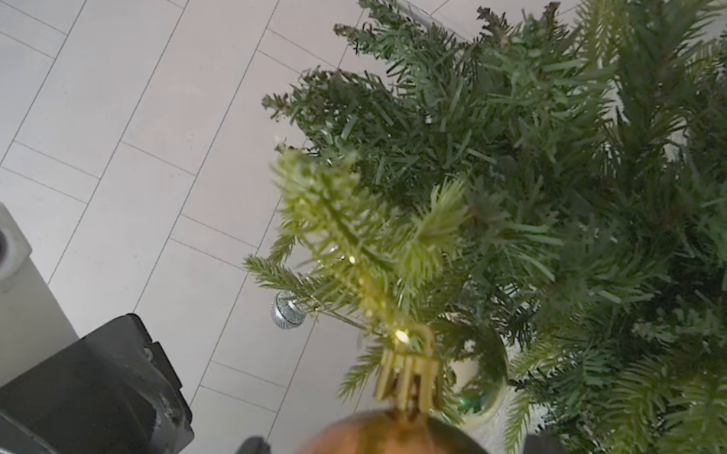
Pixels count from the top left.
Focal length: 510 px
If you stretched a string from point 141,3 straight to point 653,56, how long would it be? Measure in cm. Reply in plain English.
Best guess: 76.7cm.
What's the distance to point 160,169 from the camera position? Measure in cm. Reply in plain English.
Somewhere near 79.3cm.
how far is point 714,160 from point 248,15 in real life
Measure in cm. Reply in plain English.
Somewhere around 75.3cm.
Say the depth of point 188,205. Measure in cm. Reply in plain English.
It's roughly 80.8cm from the lens.
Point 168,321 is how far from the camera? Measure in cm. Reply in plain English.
The depth is 81.9cm.
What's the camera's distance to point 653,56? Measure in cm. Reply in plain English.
18.5cm.
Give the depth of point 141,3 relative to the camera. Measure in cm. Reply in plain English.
75.9cm or so.
